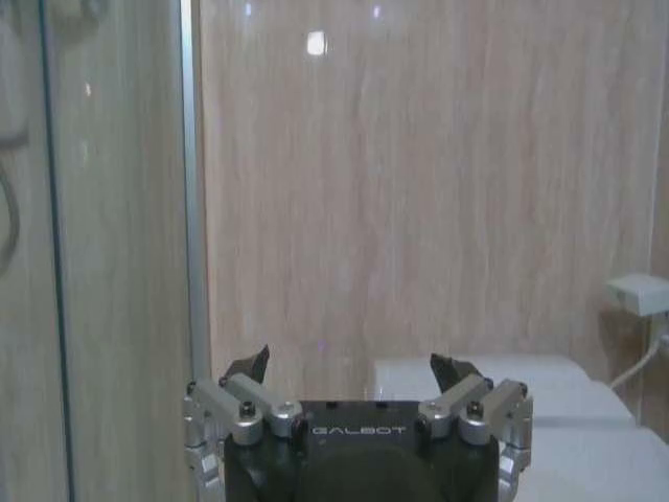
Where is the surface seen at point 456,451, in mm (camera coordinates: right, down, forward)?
(46, 56, 130)

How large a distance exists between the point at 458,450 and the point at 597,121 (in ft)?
2.99

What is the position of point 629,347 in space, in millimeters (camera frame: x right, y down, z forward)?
(710, 165, 817)

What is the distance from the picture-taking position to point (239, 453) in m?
0.13

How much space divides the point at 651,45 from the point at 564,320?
0.51m

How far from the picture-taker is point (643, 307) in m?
0.68

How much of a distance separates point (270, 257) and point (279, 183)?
5.19 inches

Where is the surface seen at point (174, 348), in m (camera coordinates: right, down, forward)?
(-0.346, 0.147, 0.722)

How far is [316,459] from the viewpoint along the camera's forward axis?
0.417ft

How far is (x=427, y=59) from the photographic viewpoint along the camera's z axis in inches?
30.38

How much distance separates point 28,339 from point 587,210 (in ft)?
4.42

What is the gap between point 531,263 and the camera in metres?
0.81

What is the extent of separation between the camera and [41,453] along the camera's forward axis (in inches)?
31.96

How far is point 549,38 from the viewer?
2.525 feet

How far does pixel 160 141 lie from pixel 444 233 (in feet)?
2.05

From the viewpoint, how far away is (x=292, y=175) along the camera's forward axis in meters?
0.79

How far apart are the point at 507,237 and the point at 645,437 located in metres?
0.40

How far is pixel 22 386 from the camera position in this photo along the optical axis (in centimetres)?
80.8
